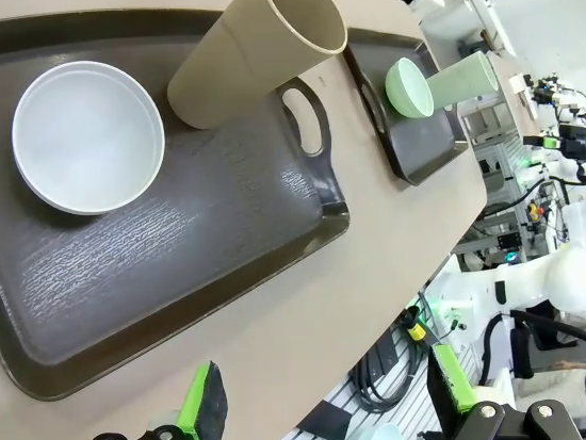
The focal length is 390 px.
Input: Is the surface at (x=535, y=41) or is the surface at (x=264, y=169) the farther one from the camera?
Output: surface at (x=535, y=41)
Input: Is the surface at (x=63, y=34) set back farther from the camera than the surface at (x=279, y=237)? (yes/no)
Output: No.
Input: Estimate how far from the lens the surface at (x=274, y=173) is. Report lengths in meters.
Output: 0.472
